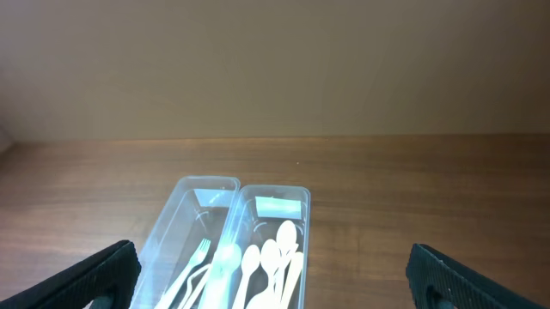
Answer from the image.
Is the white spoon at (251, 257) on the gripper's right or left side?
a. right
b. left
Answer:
b
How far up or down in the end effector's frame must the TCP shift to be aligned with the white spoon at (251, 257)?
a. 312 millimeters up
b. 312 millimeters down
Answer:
b
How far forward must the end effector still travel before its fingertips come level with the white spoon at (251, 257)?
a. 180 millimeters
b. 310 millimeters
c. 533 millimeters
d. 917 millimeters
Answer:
b
